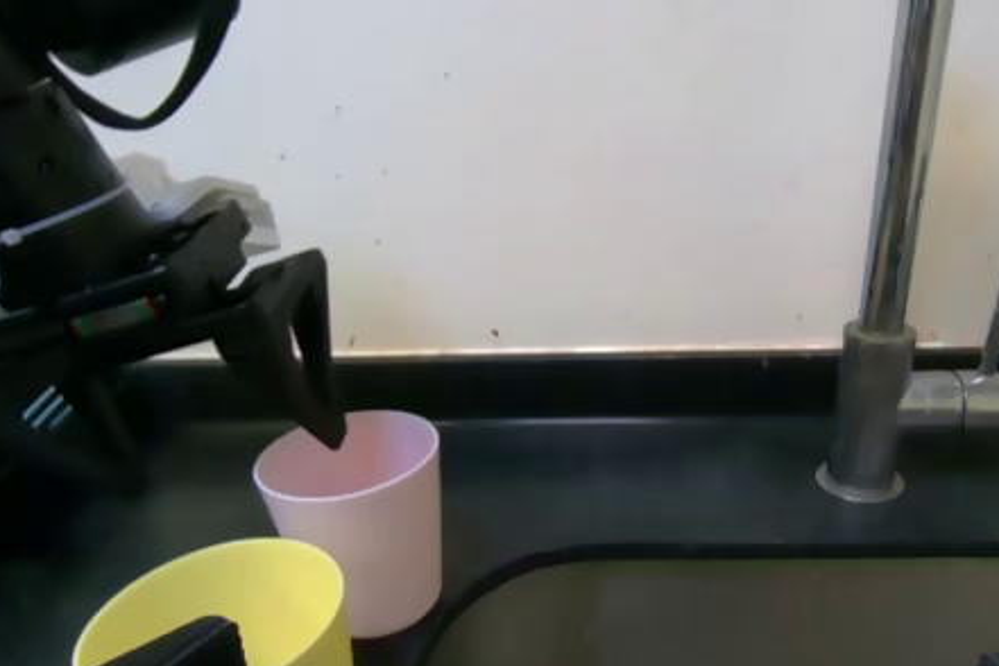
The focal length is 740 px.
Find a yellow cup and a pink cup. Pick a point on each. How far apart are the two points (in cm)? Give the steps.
Yellow cup: pixel (268, 581), depth ~ 26.7 cm
Pink cup: pixel (359, 524), depth ~ 29.7 cm
Offset across the image ~ 2.8 cm
Depth offset = 29.7 - 26.7 = 3.0 cm
Straight-line distance = sqrt(offset across the image**2 + depth offset**2) = sqrt(2.8**2 + 3.0**2) = 4.1 cm
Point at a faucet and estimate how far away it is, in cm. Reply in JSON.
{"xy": [891, 395], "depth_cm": 39.2}
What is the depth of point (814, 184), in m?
0.452
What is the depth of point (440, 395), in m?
0.505
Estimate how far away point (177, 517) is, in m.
0.426
